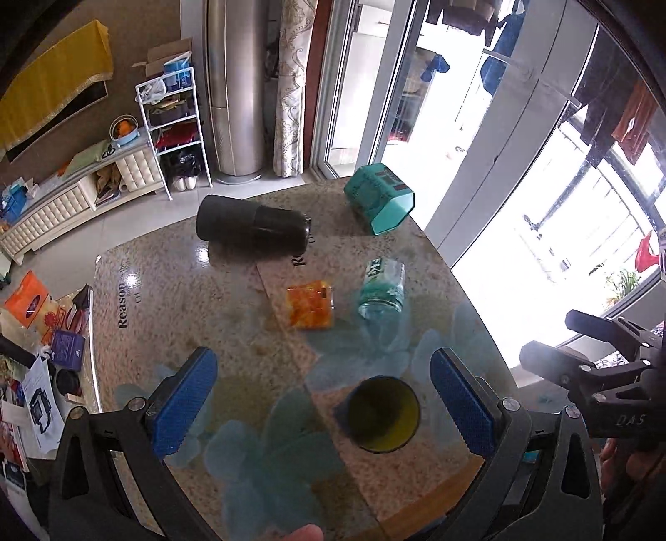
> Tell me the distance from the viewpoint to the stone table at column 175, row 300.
35.1 centimeters from the camera.
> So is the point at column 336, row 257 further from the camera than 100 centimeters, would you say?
No.
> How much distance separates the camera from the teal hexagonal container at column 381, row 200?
39.6 centimeters or so.
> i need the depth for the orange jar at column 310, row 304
That's 31.5 centimeters.
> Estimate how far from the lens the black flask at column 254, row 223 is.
It's 36.0 centimeters away.
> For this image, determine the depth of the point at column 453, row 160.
Close to 213.9 centimeters.
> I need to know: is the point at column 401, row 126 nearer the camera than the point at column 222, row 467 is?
No.
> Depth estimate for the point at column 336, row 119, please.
I'd estimate 145.8 centimeters.
